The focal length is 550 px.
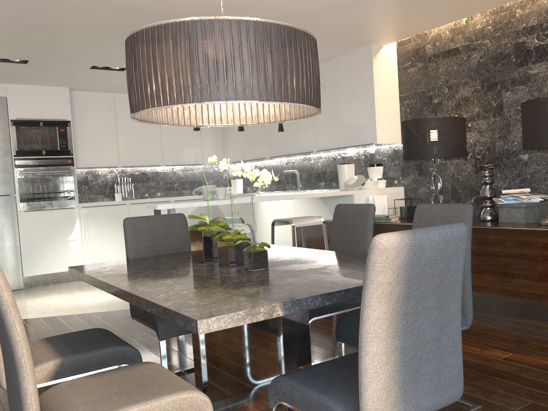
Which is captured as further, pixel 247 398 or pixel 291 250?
pixel 291 250

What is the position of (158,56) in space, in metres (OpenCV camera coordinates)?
(-0.42, -0.55, 2.10)

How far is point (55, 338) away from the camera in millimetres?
2551

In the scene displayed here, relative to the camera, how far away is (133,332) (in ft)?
14.9

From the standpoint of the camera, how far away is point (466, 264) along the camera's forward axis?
2425 mm

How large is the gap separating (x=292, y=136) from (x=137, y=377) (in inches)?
212

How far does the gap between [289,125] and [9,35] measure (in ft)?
10.5

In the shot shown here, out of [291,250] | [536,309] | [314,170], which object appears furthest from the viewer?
[314,170]

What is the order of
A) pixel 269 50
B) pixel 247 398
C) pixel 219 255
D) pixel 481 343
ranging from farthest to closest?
pixel 481 343, pixel 219 255, pixel 247 398, pixel 269 50

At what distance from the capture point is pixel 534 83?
4.38 meters

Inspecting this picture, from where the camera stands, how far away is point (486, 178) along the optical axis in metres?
4.50

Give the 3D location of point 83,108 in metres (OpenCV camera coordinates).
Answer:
(-2.53, -1.31, 7.80)

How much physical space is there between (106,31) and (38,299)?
3.10 metres

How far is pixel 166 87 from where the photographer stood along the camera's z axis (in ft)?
6.82

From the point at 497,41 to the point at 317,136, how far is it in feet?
8.12

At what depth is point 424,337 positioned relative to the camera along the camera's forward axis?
59.1 inches

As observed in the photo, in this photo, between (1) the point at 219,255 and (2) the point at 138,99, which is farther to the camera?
(1) the point at 219,255

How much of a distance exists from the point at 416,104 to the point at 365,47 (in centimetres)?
81

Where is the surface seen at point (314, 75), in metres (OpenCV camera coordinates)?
(0.17, -0.54, 2.27)

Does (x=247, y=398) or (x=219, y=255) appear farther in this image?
(x=219, y=255)

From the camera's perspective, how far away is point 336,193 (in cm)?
539

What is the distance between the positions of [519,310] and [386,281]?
302 cm

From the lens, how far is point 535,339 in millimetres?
3357
